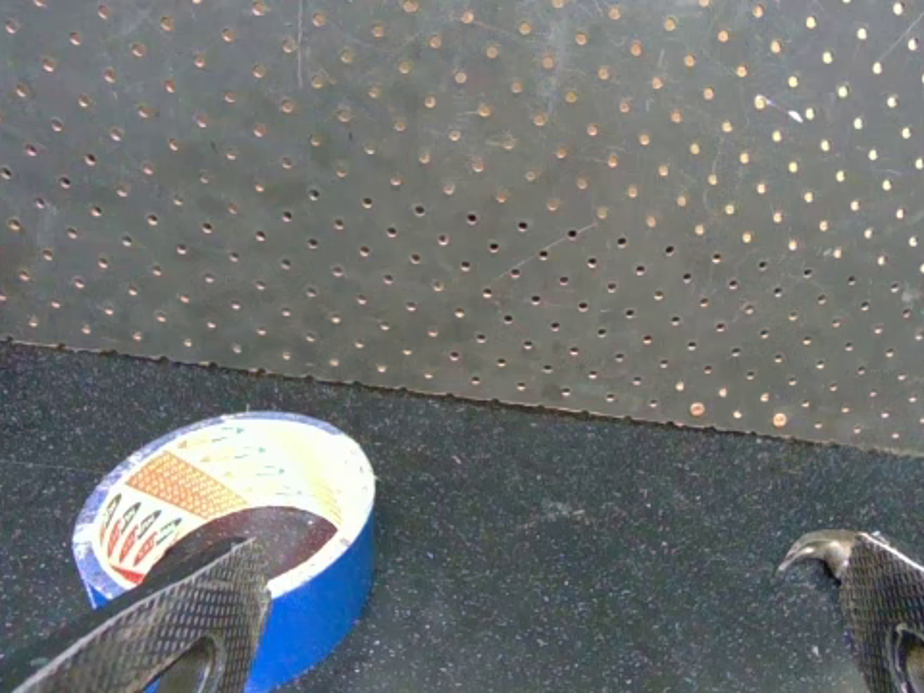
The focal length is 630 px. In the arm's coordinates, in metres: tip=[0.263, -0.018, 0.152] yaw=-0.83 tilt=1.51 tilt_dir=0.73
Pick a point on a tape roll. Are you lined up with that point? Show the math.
Tape roll: pixel (320, 566)
Going straight down, the gripper lands: below the picture
Error right in the picture: about -0.059 m
Error up in the picture: about 0.061 m
Picture right, in the arm's axes = (cos(yaw), sin(yaw)) = (cos(-0.83), sin(-0.83)) = (0.675, -0.738)
Picture up, in the arm's axes = (-sin(yaw), cos(yaw)) = (0.738, 0.675)
Move = error right * picture right + error up * picture up = -0.059 * (0.675, -0.738) + 0.061 * (0.738, 0.675) = (0.005, 0.085) m
Target = tip + move = (0.263, -0.018) + (0.005, 0.085) = (0.268, 0.067) m
Distance to move = sqrt(0.005^2 + 0.085^2) = 0.085 m
Lined up (within 0.02 m)? 0.085 >= 0.02, so no
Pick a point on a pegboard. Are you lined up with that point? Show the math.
Pegboard: pixel (561, 212)
Going straight down, the gripper lands: below the picture
Error right in the picture: about 0.002 m
Error up in the picture: about 0.242 m
Picture right, in the arm's axes = (cos(yaw), sin(yaw)) = (cos(-0.83), sin(-0.83)) = (0.675, -0.738)
Picture up, in the arm's axes = (-sin(yaw), cos(yaw)) = (0.738, 0.675)
Move = error right * picture right + error up * picture up = 0.002 * (0.675, -0.738) + 0.242 * (0.738, 0.675) = (0.180, 0.162) m
Target = tip + move = (0.263, -0.018) + (0.180, 0.162) = (0.443, 0.144) m
Distance to move = sqrt(0.180^2 + 0.162^2) = 0.242 m
Lined up (within 0.02 m)? 0.242 >= 0.02, so no
